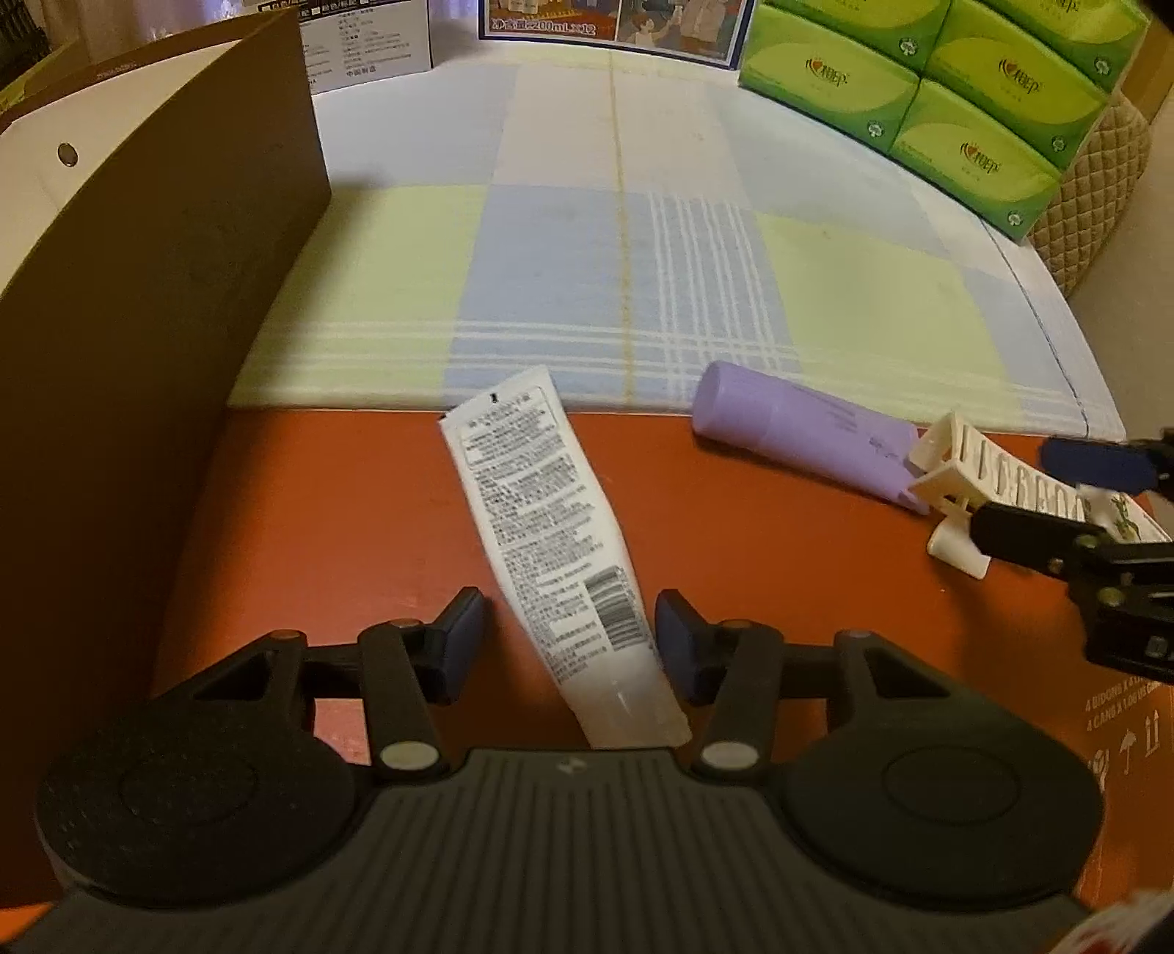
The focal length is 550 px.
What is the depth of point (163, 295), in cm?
13.8
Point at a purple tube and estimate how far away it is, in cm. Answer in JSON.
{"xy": [800, 434], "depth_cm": 18.7}
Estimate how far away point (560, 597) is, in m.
0.16
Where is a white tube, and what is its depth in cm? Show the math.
Position in the image: (555, 529)
Edge pixels: (502, 595), (627, 548)
Size in pixels = √((627 − 502)² + (595 − 548)²) = 134 px
True size ≈ 4.0 cm
Depth = focal length × true size / size in pixels = 550 × 4.0 / 134 = 16.4 cm
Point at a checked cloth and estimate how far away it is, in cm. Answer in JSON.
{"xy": [624, 257], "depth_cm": 24.4}
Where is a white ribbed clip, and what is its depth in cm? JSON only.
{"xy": [976, 478], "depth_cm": 15.5}
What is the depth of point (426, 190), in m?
0.26
